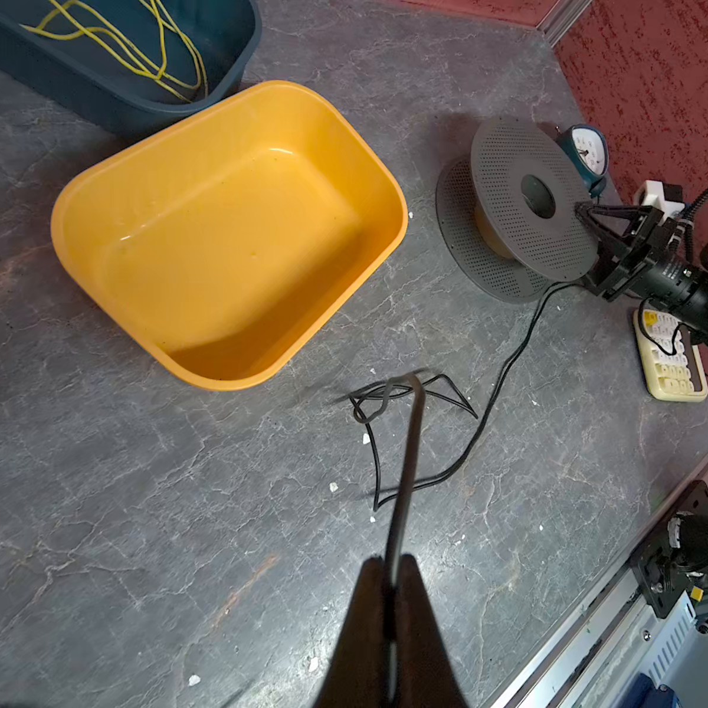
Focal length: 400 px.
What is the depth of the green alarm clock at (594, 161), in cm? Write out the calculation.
Real size ≈ 8.6 cm
Edges: (572, 127), (607, 181)
Size in the image = √((607 − 572)² + (181 − 127)²) = 64 px
Distance = focal length × real size / size in the image = 400 × 8.6 / 64 = 53.8 cm
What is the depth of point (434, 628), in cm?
7.1
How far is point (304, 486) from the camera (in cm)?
32.2
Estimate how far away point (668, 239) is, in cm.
44.1
